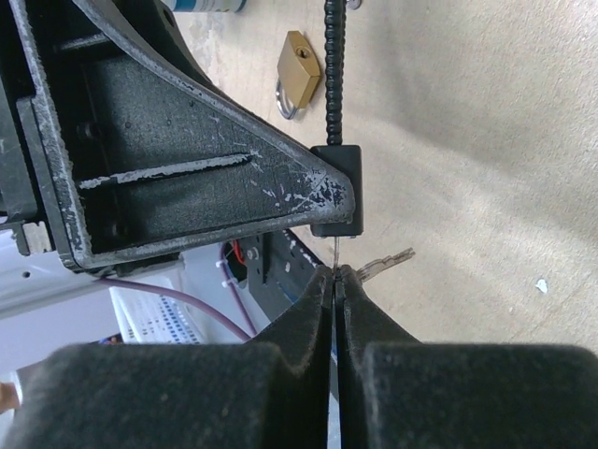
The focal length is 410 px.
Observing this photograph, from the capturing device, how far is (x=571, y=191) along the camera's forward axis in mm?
136

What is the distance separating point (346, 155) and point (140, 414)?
11.1cm

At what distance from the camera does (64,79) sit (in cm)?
12.2

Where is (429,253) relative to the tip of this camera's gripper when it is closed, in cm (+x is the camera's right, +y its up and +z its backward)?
(5.6, 0.3, -6.0)

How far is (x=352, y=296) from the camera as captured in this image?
0.11m

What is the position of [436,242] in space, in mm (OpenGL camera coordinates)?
(71, -9, -202)

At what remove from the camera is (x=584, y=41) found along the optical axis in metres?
0.12

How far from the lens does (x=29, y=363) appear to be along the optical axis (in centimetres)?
97.3

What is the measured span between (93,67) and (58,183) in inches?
1.47

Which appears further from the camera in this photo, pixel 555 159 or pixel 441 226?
pixel 441 226

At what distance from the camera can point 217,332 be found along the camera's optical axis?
709mm

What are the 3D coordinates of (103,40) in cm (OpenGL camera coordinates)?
(-5.5, 5.2, -12.2)

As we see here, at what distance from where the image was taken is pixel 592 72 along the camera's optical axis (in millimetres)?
121

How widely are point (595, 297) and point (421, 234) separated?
8.8 centimetres

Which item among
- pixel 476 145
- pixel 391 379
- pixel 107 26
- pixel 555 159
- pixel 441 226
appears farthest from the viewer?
pixel 441 226

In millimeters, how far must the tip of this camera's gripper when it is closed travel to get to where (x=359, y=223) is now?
24

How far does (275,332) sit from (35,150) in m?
0.09

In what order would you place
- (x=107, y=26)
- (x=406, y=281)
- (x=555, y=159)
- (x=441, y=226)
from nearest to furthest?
(x=107, y=26) < (x=555, y=159) < (x=441, y=226) < (x=406, y=281)

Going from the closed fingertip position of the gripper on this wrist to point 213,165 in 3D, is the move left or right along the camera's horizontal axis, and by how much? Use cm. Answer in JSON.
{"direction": "left", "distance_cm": 3.9}

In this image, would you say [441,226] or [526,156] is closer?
[526,156]

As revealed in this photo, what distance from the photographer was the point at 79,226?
0.12 meters

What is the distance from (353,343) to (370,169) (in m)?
0.17

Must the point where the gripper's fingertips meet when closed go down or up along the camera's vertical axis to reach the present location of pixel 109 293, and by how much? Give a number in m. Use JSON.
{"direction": "down", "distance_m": 0.124}

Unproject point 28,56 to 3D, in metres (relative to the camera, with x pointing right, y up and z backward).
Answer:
(-0.072, 0.045, -0.116)

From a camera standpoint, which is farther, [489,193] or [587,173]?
[489,193]

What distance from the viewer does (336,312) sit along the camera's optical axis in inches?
3.96

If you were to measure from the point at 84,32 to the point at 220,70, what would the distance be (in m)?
0.29
